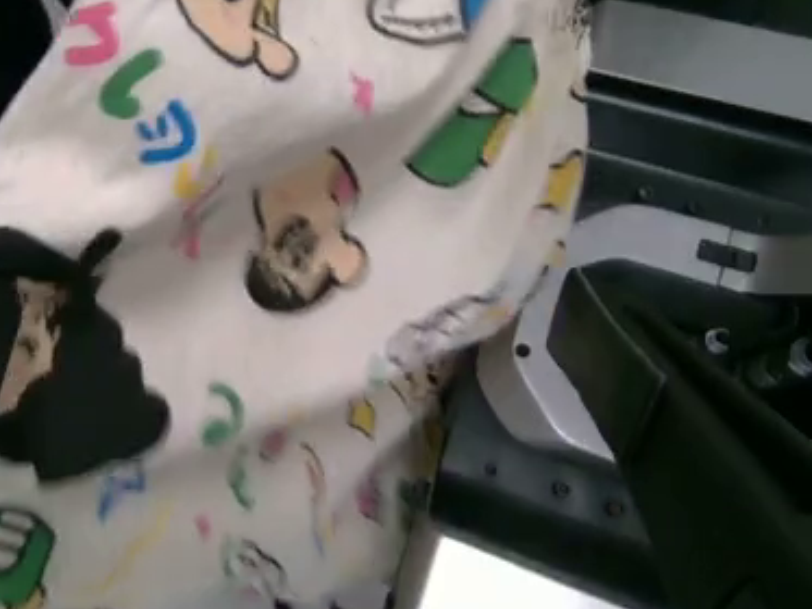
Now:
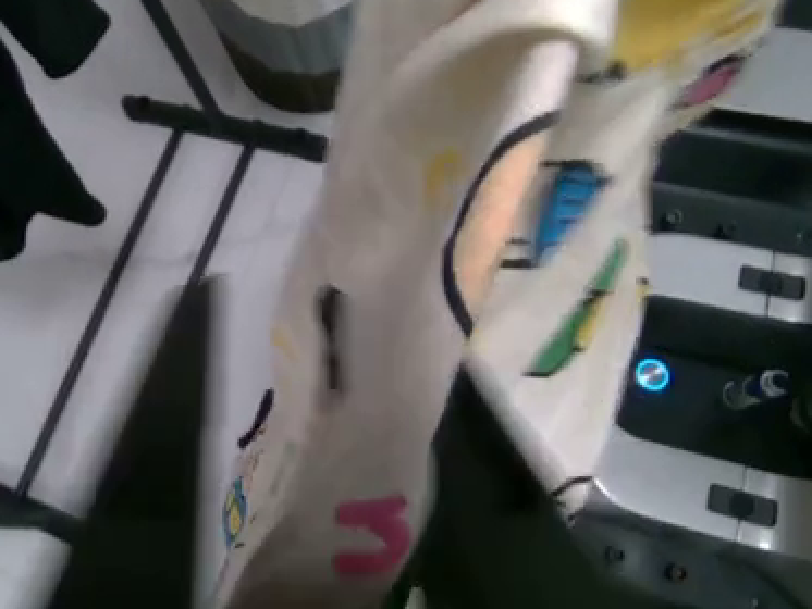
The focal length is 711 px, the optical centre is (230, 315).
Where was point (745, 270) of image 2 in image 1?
[704, 243]
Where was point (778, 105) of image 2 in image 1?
[747, 96]
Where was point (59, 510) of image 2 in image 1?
hidden
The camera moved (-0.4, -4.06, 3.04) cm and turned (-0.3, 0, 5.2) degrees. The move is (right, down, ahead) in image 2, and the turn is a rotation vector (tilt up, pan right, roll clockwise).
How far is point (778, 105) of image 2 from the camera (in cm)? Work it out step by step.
In image 1: (747, 96)
Lens distortion: too large to triangulate
Depth by eye ≈ 34.1 cm
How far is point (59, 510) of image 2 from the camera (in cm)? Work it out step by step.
In image 1: hidden, so can't triangulate
Depth by eye ≈ 112.4 cm
